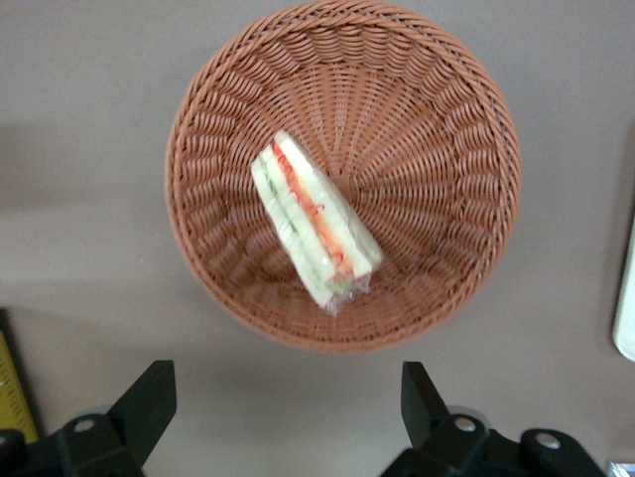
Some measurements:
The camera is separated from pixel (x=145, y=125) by 14 inches.
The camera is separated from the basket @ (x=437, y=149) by 13 inches.
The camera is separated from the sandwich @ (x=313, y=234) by 11 inches.
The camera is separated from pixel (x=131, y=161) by 15 inches.
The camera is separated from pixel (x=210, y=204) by 14 inches.
